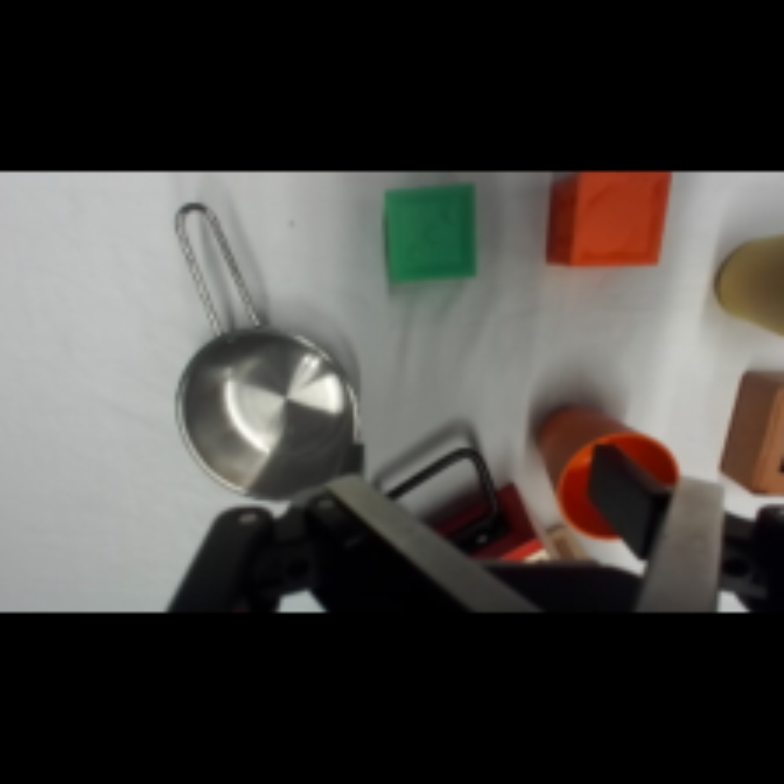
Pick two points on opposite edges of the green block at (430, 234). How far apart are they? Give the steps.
Physical span: about 5.4 cm
Edges: (386, 234), (474, 234)
Span in the image = 474 - 386 = 88 px
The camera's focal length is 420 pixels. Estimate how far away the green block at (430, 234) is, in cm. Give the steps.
Depth = focal length * physical span / span in the image = 420 * 5.4 / 88 = 25.8 cm
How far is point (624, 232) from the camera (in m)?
0.257
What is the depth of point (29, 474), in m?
0.376
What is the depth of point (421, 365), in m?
0.334
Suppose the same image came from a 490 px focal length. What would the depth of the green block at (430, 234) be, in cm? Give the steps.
Depth = focal length * physical span / span in the image = 490 * 5.4 / 88 = 30.1 cm
